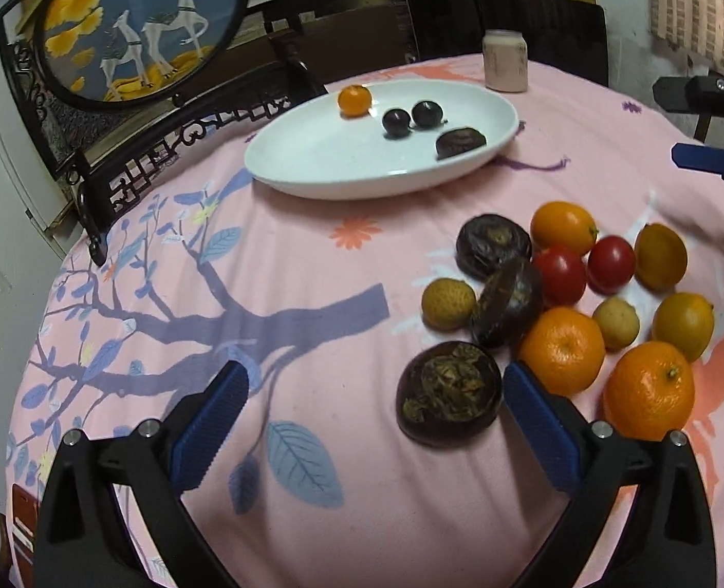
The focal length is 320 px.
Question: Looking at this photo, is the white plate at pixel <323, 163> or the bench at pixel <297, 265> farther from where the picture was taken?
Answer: The white plate is the farther one.

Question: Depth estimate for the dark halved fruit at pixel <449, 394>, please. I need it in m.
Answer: Maybe 0.10 meters.

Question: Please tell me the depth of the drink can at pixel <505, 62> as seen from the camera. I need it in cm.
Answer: Approximately 30 centimeters.

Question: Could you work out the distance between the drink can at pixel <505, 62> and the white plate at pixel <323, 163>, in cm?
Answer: Somewhere around 29 centimeters.

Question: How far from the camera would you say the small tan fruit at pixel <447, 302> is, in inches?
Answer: Approximately 5 inches.

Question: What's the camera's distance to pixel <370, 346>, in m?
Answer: The camera is 0.15 meters from pixel <370, 346>.

